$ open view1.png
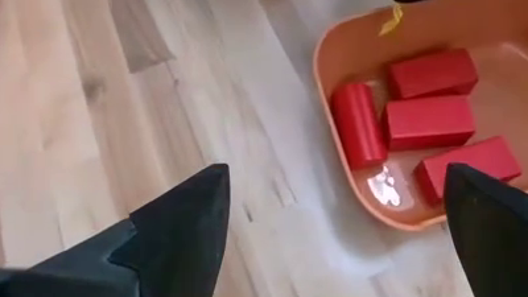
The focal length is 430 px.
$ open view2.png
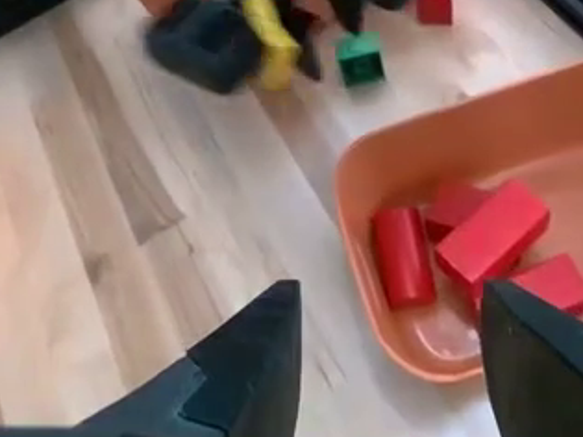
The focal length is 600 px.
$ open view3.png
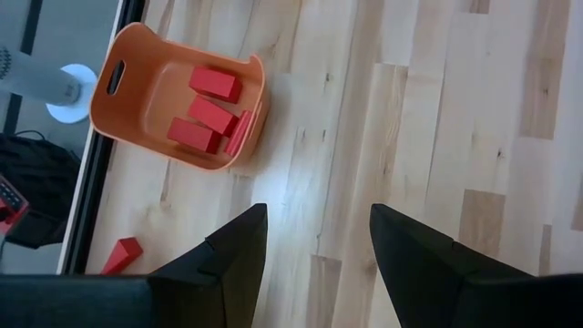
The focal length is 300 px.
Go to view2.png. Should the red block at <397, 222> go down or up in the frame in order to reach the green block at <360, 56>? up
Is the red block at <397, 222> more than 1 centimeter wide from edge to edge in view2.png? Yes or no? yes
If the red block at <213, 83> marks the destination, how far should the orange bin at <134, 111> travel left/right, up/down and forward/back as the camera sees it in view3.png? right 11.9 centimeters / up 3.1 centimeters / back 2.5 centimeters
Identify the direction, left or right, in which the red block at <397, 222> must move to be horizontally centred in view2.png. left
